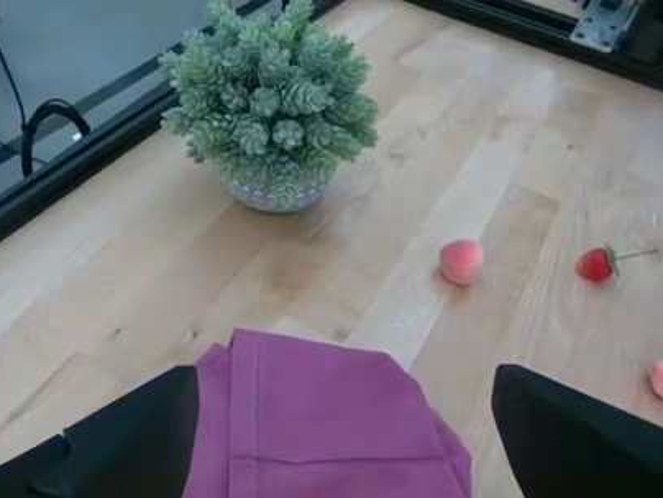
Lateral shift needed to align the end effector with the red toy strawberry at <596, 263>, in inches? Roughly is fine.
right: 9 in

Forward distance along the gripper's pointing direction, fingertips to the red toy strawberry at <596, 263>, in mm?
303 mm

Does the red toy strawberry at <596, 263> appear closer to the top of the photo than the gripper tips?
yes

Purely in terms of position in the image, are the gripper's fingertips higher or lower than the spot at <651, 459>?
higher

